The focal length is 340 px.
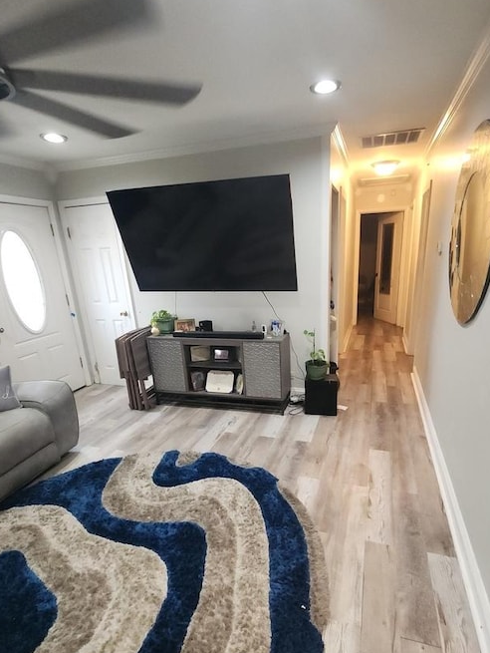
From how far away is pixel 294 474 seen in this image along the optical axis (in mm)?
2184

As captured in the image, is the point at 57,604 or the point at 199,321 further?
the point at 199,321

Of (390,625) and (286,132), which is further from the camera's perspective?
(286,132)

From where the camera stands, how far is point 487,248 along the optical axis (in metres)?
1.44

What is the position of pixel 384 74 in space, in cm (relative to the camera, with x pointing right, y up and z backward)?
(82, 143, -208)

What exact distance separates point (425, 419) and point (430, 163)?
260 cm

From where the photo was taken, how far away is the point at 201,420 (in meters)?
3.12

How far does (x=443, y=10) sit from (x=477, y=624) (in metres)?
2.52

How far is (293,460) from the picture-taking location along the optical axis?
7.69 ft

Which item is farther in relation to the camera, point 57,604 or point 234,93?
point 234,93

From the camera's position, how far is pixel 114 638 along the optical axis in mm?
1232

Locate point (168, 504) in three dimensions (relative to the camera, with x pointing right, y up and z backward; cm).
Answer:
(-45, -107, -193)

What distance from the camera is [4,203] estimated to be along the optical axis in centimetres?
352

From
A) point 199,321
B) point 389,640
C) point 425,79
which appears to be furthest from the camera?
point 199,321

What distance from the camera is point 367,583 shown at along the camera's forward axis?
138 centimetres

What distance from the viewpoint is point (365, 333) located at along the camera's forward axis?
18.8ft

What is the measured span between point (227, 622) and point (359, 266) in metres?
6.80

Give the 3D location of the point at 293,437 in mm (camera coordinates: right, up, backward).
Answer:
(403, -923, -2668)

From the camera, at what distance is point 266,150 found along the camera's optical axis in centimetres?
314

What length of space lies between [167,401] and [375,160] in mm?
3625

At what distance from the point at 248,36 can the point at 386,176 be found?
12.9 ft

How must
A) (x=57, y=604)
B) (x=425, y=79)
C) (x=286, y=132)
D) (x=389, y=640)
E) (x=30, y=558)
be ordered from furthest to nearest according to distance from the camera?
(x=286, y=132), (x=425, y=79), (x=30, y=558), (x=57, y=604), (x=389, y=640)

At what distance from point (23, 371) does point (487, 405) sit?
4.01 metres
